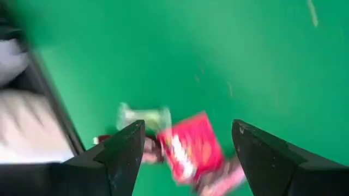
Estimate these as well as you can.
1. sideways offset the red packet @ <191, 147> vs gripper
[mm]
Right 13mm.
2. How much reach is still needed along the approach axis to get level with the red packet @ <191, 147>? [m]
About 0.105m.
